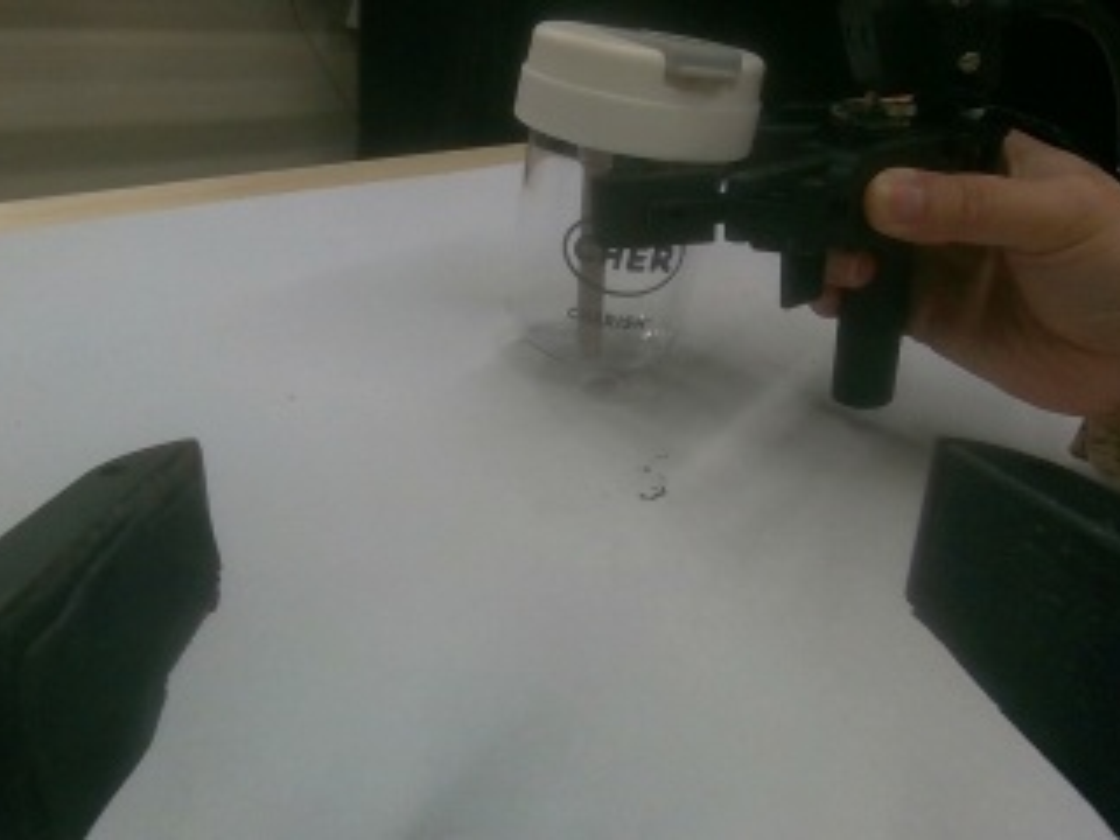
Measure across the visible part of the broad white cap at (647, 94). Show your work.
Real span ≈ 7.7 cm
Edge pixels: (524, 74), (758, 113)
Apparent span = √((758 - 524)² + (113 - 74)²) = 237 px
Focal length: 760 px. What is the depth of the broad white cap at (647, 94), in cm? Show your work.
Depth = focal length × real span / apparent span = 760 × 7.7 / 237 = 24.7 cm
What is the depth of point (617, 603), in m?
0.21
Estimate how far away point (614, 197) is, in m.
0.24
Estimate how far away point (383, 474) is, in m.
0.24
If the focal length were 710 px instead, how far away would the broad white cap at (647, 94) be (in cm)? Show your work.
Depth = focal length × real span / apparent span = 710 × 7.7 / 237 = 23.1 cm
